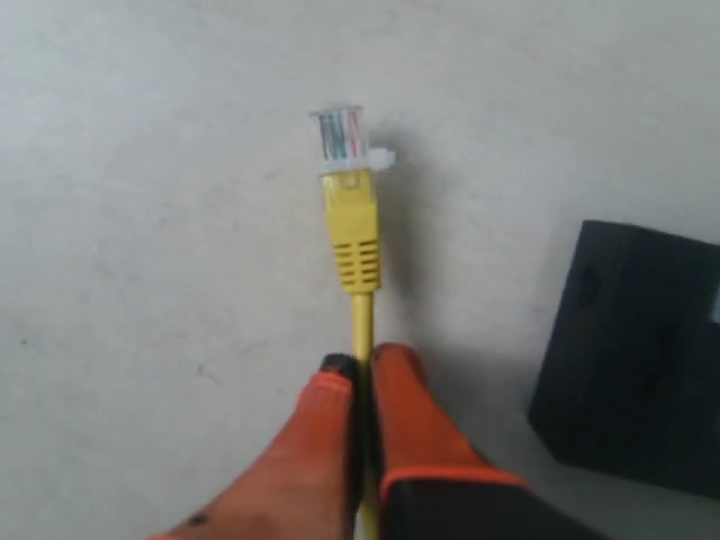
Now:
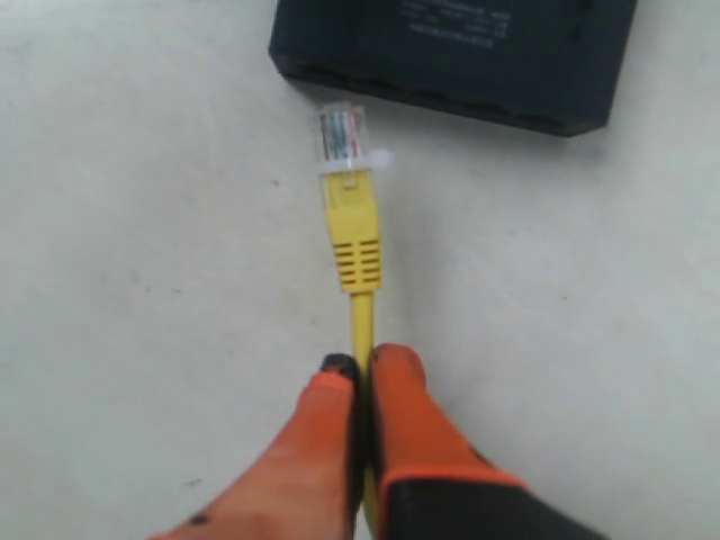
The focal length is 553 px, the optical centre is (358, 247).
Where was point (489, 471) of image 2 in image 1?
on the gripper
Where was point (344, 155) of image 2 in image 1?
moved
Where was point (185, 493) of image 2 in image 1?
out of view
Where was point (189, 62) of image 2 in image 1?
out of view
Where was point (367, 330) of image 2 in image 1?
moved
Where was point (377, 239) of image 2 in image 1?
moved
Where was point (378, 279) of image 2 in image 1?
moved
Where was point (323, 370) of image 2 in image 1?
on the gripper
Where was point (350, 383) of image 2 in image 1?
on the gripper
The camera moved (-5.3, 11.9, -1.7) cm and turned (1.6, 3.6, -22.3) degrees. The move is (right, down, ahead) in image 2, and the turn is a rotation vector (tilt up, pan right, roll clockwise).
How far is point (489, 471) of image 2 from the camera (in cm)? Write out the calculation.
Same point in image 1: it moves with the camera, so can't triangulate
Depth by eye ~ 7.2 cm
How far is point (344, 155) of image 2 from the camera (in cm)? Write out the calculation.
Same point in image 1: it moved, so can't triangulate
Depth by eye ~ 11.1 cm
